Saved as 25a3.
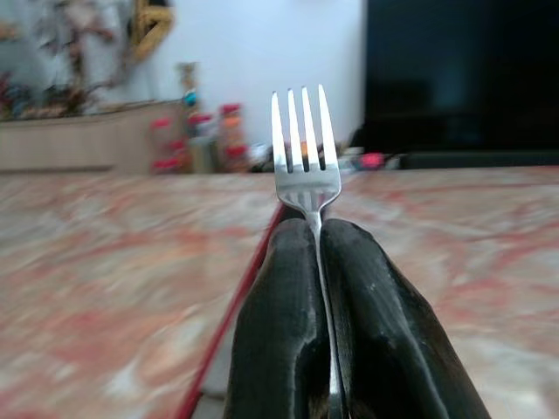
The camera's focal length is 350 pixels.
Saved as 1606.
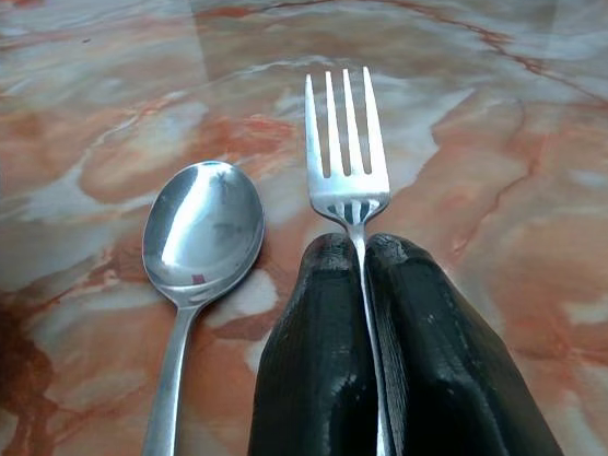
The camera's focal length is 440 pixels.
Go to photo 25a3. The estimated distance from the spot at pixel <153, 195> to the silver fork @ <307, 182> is 79.6 cm.
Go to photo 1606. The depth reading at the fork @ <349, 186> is 13.4 cm.
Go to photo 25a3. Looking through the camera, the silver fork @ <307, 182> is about 12.6 cm away.
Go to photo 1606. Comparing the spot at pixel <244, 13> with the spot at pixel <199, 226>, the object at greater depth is the spot at pixel <244, 13>.
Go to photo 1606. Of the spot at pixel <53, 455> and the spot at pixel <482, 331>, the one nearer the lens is the spot at pixel <482, 331>.
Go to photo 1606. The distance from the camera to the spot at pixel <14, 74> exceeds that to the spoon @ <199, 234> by 21.0 cm.
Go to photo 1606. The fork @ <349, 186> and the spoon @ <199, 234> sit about 4.9 cm from each other.
